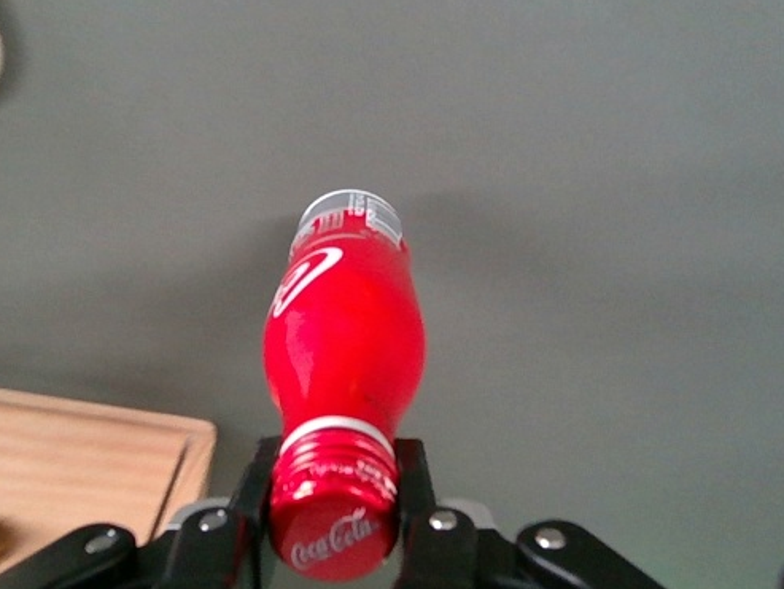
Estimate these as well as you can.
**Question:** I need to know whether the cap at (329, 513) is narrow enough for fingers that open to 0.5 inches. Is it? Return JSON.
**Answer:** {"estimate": false}

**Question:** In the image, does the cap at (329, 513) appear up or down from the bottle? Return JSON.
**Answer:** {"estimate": "down"}

